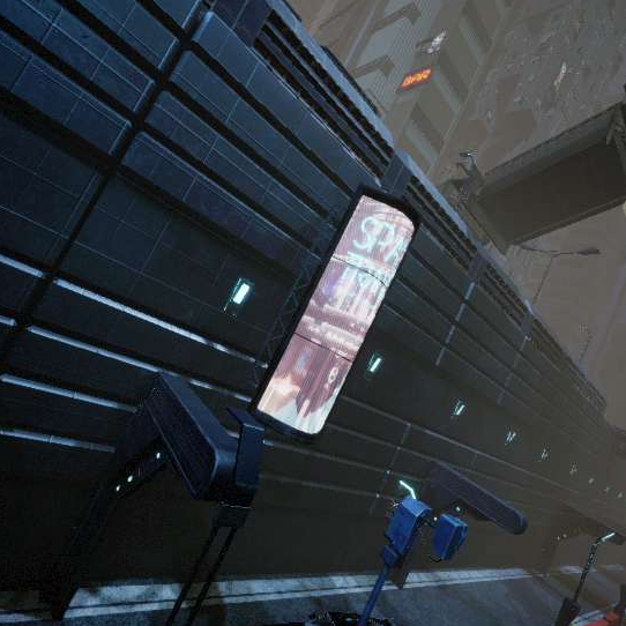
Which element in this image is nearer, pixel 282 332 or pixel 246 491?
pixel 246 491

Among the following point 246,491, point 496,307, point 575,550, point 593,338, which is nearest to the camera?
point 246,491

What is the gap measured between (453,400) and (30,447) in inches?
562

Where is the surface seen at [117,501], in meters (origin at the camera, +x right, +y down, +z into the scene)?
(-3.88, 3.73, 7.39)

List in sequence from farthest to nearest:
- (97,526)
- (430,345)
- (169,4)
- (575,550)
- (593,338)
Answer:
(593,338)
(575,550)
(430,345)
(97,526)
(169,4)

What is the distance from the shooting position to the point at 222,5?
757 cm

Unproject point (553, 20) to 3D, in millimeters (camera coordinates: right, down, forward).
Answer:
(29443, -35874, 44599)

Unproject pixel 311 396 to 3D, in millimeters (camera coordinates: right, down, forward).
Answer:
(-56, 2407, 10746)

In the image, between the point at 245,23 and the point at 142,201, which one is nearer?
the point at 142,201

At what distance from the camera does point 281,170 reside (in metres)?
8.68

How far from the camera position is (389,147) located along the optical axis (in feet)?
36.2

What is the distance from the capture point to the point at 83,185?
264 inches

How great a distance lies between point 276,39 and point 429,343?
10358mm

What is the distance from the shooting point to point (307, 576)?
1248 centimetres

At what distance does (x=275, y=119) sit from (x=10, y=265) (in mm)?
5982

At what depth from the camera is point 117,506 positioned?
292 inches

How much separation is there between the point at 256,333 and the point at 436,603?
1372 centimetres

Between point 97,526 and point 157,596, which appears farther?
point 157,596

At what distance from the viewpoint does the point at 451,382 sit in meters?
15.3

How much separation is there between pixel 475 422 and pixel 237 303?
44.4 feet

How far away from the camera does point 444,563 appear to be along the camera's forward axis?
60.2 feet

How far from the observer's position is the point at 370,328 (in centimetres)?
1093

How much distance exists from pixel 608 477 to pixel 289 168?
4122 cm
